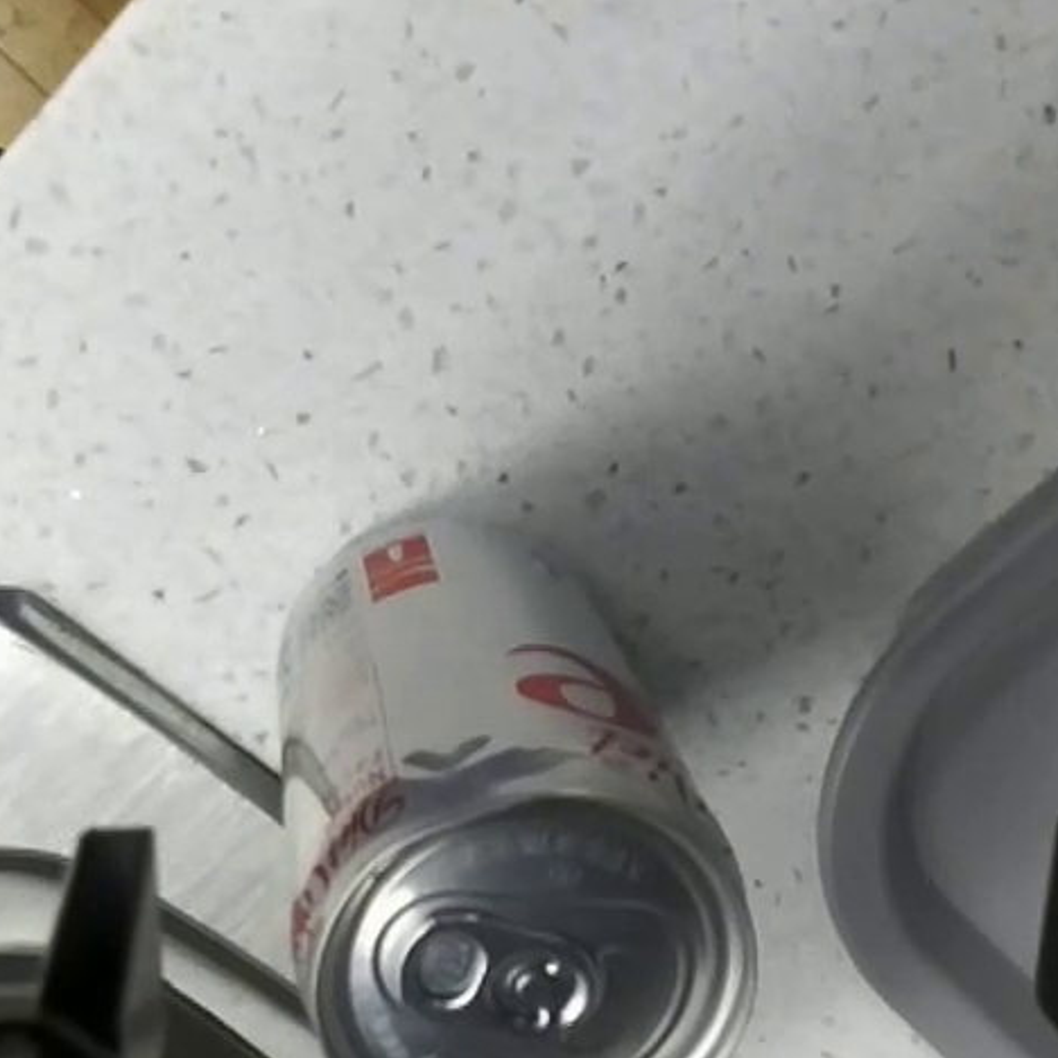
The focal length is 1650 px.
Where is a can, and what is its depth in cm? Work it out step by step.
Location: (523, 957)
Edges: (290, 924), (676, 758)
Size in the image = sqrt((676 - 290)^2 + (924 - 758)^2) = 420 px
Actual size ≈ 5.1 cm
Distance = focal length * actual size / size in the image = 1650 * 5.1 / 420 = 20.0 cm
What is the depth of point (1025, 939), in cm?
31.6
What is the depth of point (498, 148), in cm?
26.0
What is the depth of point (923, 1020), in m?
0.305
